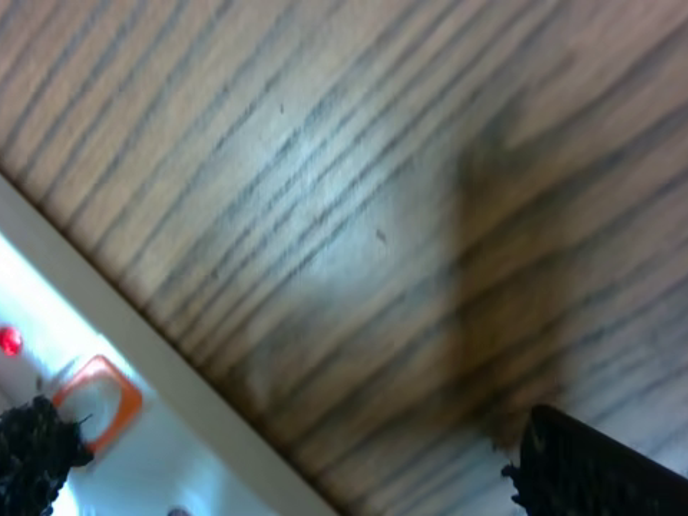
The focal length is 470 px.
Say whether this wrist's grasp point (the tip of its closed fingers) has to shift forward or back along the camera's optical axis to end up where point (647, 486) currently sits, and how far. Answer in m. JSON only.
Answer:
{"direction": "back", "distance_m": 0.028}

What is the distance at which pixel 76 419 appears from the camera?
0.323ft

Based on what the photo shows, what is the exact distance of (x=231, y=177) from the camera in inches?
4.34

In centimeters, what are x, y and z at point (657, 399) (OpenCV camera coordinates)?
(6.4, 2.9, 10.2)

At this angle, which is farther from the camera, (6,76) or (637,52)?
(6,76)

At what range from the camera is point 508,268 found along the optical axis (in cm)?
10.3

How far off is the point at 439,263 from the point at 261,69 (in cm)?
6.0

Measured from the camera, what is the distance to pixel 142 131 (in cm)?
11.2

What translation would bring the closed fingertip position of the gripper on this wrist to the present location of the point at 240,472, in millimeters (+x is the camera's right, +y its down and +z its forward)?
(-14, 14, 8)

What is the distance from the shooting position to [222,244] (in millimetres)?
113

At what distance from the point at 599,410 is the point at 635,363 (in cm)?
1.2

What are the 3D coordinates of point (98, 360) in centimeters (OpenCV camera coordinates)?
(-5.5, 2.3, 10.0)

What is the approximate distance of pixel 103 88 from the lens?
0.11 m

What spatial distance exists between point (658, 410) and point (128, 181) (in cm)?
13.1

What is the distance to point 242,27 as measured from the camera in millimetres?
105

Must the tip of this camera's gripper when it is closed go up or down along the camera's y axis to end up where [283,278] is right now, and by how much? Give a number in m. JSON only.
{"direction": "up", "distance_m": 0.029}

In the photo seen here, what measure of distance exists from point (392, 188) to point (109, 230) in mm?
74

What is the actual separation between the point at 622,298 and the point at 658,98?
4.0 centimetres

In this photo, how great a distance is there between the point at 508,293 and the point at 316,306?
0.140ft

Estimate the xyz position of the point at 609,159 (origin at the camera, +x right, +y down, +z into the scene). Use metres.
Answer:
(0.053, -0.020, 0.098)

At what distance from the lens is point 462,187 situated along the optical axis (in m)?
0.10

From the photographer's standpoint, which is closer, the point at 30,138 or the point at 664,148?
the point at 664,148

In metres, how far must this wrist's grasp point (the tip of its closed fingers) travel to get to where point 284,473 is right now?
0.03

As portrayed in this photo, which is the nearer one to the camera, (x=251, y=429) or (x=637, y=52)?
(x=637, y=52)

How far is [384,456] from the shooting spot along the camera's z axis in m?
0.11
